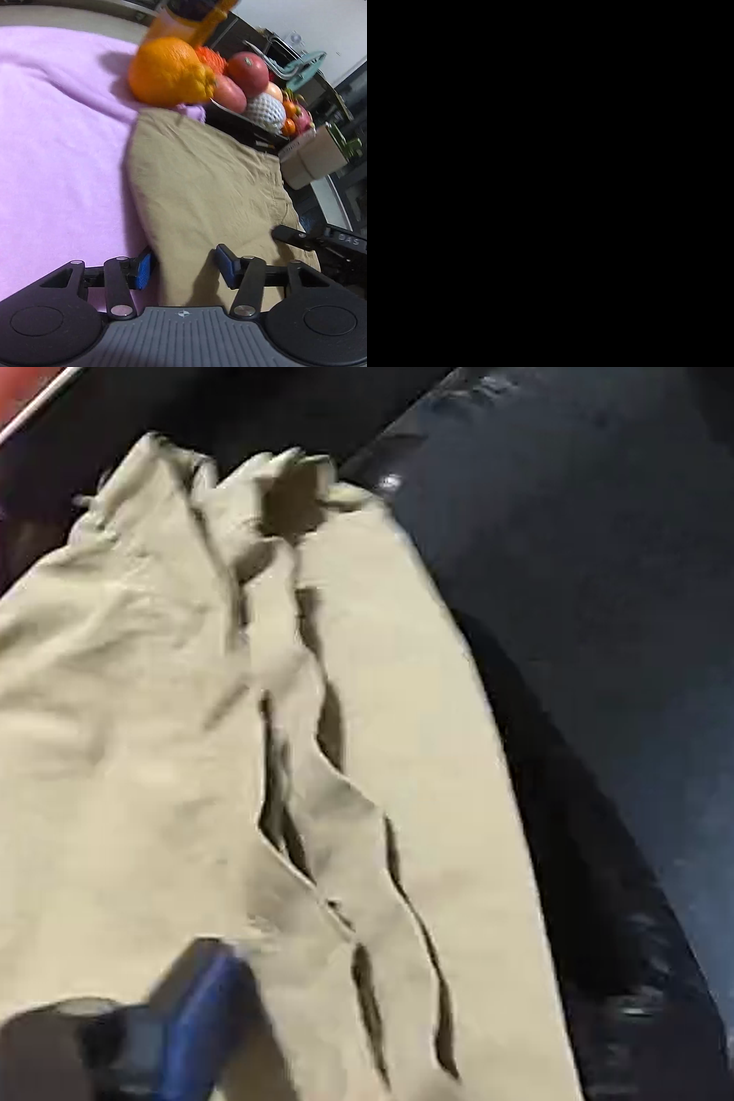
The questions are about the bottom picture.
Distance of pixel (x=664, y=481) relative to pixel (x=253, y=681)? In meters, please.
0.102 meters
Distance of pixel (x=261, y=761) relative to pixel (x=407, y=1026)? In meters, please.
0.049 meters
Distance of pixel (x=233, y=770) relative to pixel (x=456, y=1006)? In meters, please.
0.054 meters
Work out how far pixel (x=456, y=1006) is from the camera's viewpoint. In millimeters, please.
About 129 millimeters.
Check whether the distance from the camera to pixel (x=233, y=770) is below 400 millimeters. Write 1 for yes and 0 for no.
1
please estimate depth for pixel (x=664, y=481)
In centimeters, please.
Around 21.1 centimeters.
